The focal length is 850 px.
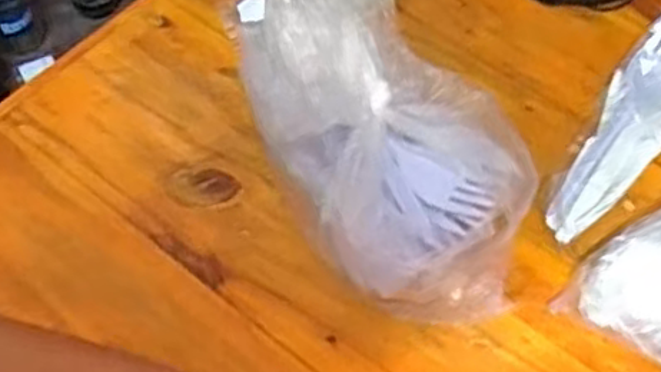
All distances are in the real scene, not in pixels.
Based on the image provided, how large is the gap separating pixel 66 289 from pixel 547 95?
29.5cm

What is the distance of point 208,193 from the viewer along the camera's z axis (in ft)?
1.52

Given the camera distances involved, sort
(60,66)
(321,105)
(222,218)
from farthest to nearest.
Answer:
(60,66)
(222,218)
(321,105)

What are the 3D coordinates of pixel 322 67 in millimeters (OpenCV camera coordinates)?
(-4, -57, 412)

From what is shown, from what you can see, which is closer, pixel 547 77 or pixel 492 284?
pixel 492 284

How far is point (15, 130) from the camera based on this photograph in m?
0.49

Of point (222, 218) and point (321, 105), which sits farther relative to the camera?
point (222, 218)

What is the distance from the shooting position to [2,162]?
474 millimetres

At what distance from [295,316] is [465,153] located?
0.392 ft

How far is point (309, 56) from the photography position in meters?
0.41

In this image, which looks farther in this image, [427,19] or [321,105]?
[427,19]

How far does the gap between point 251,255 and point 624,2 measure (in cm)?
29.0

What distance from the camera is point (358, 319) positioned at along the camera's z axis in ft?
1.41

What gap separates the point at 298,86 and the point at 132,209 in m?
0.12

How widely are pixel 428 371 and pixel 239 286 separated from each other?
0.340 ft

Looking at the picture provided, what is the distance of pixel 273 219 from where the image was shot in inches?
18.02

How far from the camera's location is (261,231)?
454mm

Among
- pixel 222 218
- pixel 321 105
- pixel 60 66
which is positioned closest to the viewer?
pixel 321 105

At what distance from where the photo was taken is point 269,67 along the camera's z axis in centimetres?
40.9

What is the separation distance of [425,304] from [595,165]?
0.13 meters

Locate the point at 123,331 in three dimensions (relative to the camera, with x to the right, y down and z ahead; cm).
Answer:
(-10.2, 7.2, 42.1)

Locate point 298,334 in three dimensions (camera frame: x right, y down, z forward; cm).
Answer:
(-1.6, 7.4, 42.7)

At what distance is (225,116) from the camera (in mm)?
493
